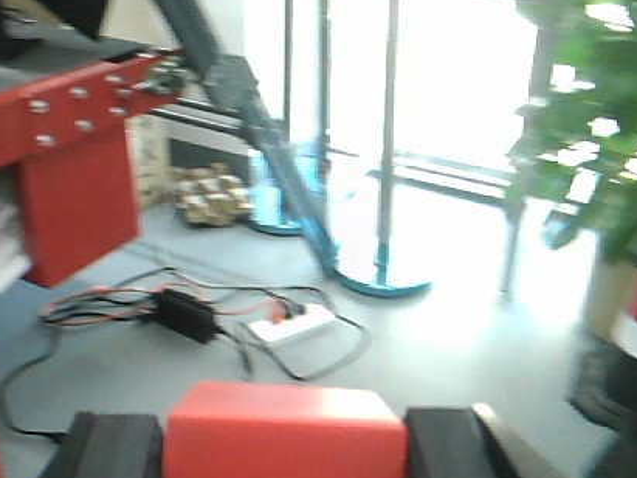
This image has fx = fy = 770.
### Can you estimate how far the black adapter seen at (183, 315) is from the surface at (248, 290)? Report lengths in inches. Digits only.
9.1

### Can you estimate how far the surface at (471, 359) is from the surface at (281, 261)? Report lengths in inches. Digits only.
27.1

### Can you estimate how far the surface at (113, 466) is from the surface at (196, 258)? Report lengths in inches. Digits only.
87.9

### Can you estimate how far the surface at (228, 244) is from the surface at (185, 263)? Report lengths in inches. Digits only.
6.6

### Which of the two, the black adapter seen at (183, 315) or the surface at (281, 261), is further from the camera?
surface at (281, 261)

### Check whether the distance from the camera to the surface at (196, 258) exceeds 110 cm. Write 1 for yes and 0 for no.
1

